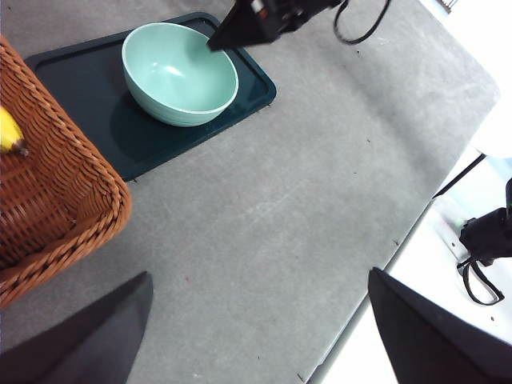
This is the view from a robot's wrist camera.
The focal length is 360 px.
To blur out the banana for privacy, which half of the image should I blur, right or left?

Left.

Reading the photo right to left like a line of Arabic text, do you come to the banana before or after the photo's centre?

After.

